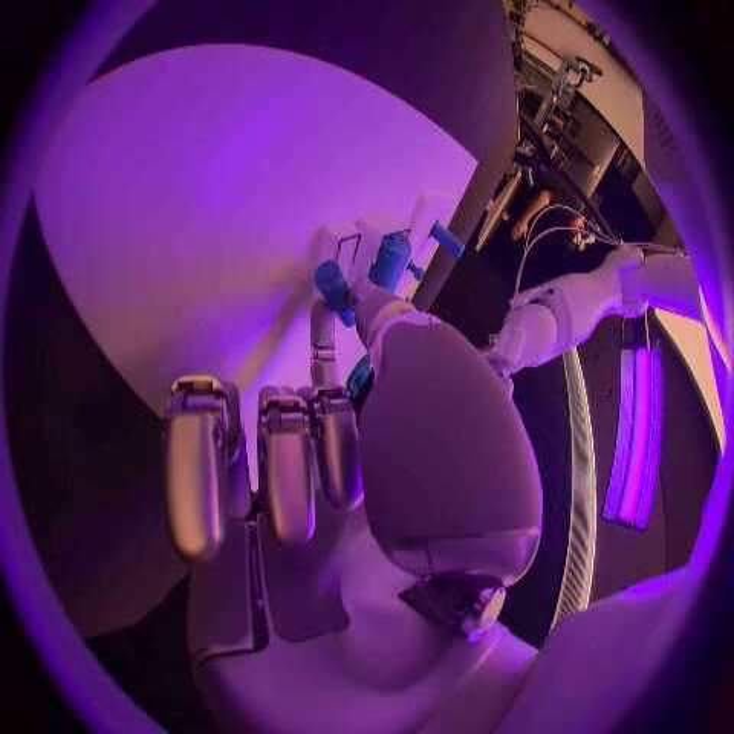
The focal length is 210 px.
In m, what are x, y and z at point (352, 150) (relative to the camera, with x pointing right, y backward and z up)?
(-0.005, -0.081, 0.086)

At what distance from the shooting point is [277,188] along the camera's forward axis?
68 millimetres

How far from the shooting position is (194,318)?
2.79 inches

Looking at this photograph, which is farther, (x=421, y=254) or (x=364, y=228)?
(x=421, y=254)

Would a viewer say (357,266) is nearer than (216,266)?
No

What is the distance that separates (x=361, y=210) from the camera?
116mm

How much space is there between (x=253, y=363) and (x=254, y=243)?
0.212ft

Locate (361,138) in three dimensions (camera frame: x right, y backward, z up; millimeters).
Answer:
(0, -80, 91)

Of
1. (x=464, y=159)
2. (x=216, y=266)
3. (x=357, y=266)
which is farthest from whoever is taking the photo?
(x=464, y=159)

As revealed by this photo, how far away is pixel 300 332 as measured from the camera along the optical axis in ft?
0.481

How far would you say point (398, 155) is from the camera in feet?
0.346

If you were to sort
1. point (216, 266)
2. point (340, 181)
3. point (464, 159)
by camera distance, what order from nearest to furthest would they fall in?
point (216, 266)
point (340, 181)
point (464, 159)

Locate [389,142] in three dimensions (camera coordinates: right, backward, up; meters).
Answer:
(0.016, -0.093, 0.104)

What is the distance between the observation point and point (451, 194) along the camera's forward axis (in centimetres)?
21.2

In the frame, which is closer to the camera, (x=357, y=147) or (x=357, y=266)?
(x=357, y=147)

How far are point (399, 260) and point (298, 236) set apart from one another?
0.070 metres

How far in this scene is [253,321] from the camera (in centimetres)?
10.3

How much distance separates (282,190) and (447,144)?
16.1 cm

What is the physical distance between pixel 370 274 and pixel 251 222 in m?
0.089

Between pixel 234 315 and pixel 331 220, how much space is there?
0.214ft

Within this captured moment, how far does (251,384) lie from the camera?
0.131m

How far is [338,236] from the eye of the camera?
0.102 m

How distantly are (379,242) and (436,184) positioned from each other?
10.8 cm
